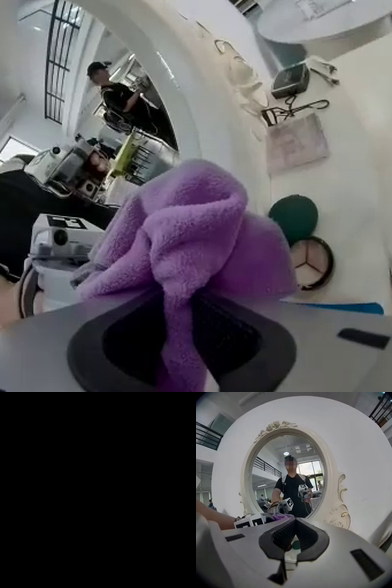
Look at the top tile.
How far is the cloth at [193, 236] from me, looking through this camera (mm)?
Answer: 93 millimeters
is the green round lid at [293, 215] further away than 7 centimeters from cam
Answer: Yep
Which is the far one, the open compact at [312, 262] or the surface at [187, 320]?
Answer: The open compact at [312, 262]
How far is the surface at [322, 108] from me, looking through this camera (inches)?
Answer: 8.2 inches
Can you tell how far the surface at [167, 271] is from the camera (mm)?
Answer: 86 millimeters
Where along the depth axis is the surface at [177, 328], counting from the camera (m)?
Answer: 0.084 meters
